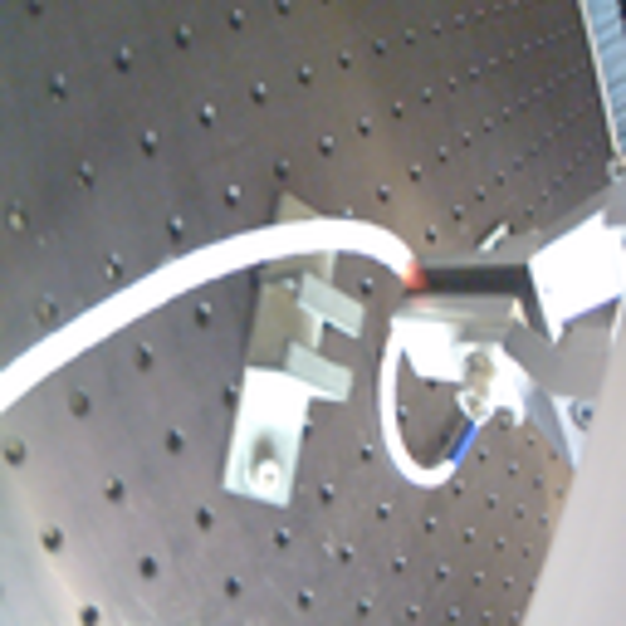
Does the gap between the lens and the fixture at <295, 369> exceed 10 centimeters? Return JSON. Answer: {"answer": true}
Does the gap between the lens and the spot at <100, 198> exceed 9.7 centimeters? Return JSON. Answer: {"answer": true}
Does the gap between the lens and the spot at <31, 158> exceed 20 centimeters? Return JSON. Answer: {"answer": false}
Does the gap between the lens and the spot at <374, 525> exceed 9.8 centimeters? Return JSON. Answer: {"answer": true}
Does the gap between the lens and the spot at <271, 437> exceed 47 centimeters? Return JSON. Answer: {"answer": false}
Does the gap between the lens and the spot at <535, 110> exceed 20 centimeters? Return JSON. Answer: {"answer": true}
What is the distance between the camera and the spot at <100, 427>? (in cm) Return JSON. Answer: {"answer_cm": 16.3}
